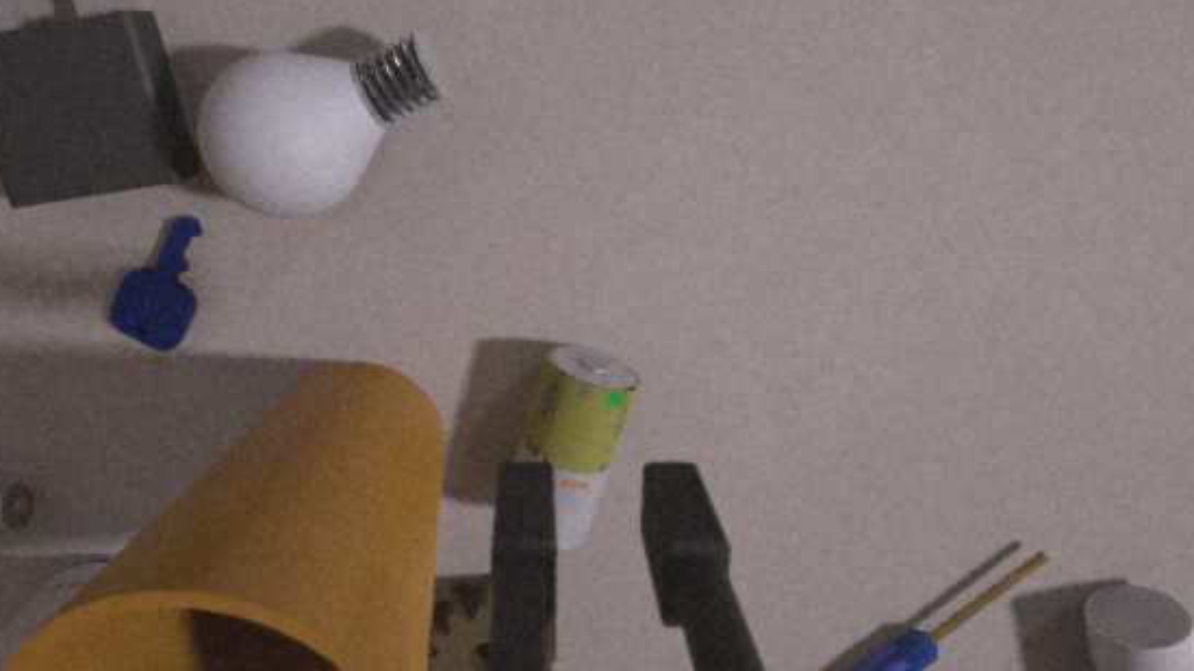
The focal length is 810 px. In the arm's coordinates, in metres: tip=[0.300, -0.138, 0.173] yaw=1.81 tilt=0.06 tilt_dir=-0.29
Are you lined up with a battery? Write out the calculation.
Battery: pixel (578, 431)
Where the gripper would land: (580, 286)
Error right in the picture ≈ 0.000 m
Error up in the picture ≈ -0.031 m
Picture right, in the arm's axes = (cos(yaw), sin(yaw)) = (cos(1.81), sin(1.81)) = (-0.237, 0.972)
Picture up, in the arm's axes = (-sin(yaw), cos(yaw)) = (-0.972, -0.237)
Move = error right · picture right + error up · picture up = 0.000 · (-0.237, 0.972) + (-0.031) · (-0.972, -0.237) = (0.030, 0.007) m
Goal = tip + move = (0.300, -0.138) + (0.030, 0.007) = (0.330, -0.131) m
Length of the move = √(0.030² + 0.007²) = 0.031 m
Lined up (within 0.02 m)? 0.031 ≥ 0.02, so no
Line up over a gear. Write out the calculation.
Gear: pixel (463, 635)
Where the gripper would land: (580, 286)
Error right in the picture ≈ -0.033 m
Error up in the picture ≈ -0.105 m
Picture right, in the arm's axes = (cos(yaw), sin(yaw)) = (cos(1.81), sin(1.81)) = (-0.237, 0.972)
Picture up, in the arm's axes = (-sin(yaw), cos(yaw)) = (-0.972, -0.237)
Move = error right · picture right + error up · picture up = -0.033 · (-0.237, 0.972) + (-0.105) · (-0.972, -0.237) = (0.110, -0.007) m
Goal = tip + move = (0.300, -0.138) + (0.110, -0.007) = (0.410, -0.145) m
Length of the move = √(0.110² + (-0.007)²) = 0.110 m
Already lined up (within 0.02 m)? 0.110 ≥ 0.02, so no
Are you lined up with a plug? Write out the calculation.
Plug: pixel (72, 92)
Where the gripper would land: (580, 286)
Error right in the picture ≈ -0.122 m
Error up in the picture ≈ 0.051 m
Picture right, in the arm's axes = (cos(yaw), sin(yaw)) = (cos(1.81), sin(1.81)) = (-0.237, 0.972)
Picture up, in the arm's axes = (-sin(yaw), cos(yaw)) = (-0.972, -0.237)
Move = error right · picture right + error up · picture up = -0.122 · (-0.237, 0.972) + 0.051 · (-0.972, -0.237) = (-0.021, -0.131) m
Goal = tip + move = (0.300, -0.138) + (-0.021, -0.131) = (0.279, -0.269) m
Length of the move = √((-0.021)² + (-0.131)²) = 0.133 m
Lined up (within 0.02 m)? 0.133 ≥ 0.02, so no
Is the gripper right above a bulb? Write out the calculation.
Bulb: pixel (309, 122)
Where the gripper would land: (580, 286)
Error right in the picture ≈ -0.059 m
Error up in the picture ≈ 0.047 m
Picture right, in the arm's axes = (cos(yaw), sin(yaw)) = (cos(1.81), sin(1.81)) = (-0.237, 0.972)
Picture up, in the arm's axes = (-sin(yaw), cos(yaw)) = (-0.972, -0.237)
Move = error right · picture right + error up · picture up = -0.059 · (-0.237, 0.972) + 0.047 · (-0.972, -0.237) = (-0.032, -0.068) m
Goal = tip + move = (0.300, -0.138) + (-0.032, -0.068) = (0.268, -0.206) m
Length of the move = √((-0.032)² + (-0.068)²) = 0.075 m
Lined up (within 0.02 m)? 0.075 ≥ 0.02, so no
